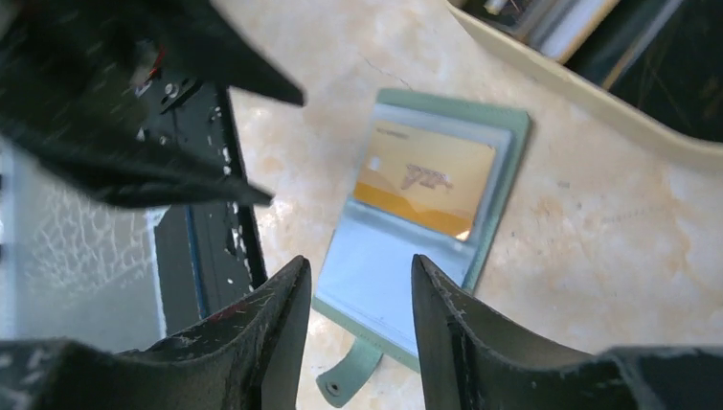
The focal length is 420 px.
**Question:** pixel <298, 161> further from lens than pixel <660, 232>
**Answer:** Yes.

**Question:** Has pixel <323, 236> got more than 20 in of space between it and the camera?
**Answer:** No.

**Question:** Report the depth value at pixel <497, 347>. Answer in inches. Use a full sentence.
**Answer:** The camera is separated from pixel <497, 347> by 2.8 in.

**Question:** What's the z-distance of pixel <51, 29> from the camera? Answer in inches. Use a full sentence.
**Answer:** The estimated depth of pixel <51, 29> from the camera is 6.1 in.

**Question:** Give me the depth of pixel <292, 48>. Answer in inches. Use a full sentence.
**Answer:** The camera sees pixel <292, 48> at a depth of 13.4 in.

**Question:** From this vantage point, how far off is pixel <372, 56>? Answer in inches. Use a full sentence.
**Answer:** The distance between the lens and pixel <372, 56> is 11.6 in.

**Question:** how far away is pixel <497, 347> from pixel <51, 29>
Answer in inches. Use a full sentence.
**Answer:** Measured point to point, pixel <51, 29> and pixel <497, 347> are 7.3 in apart.

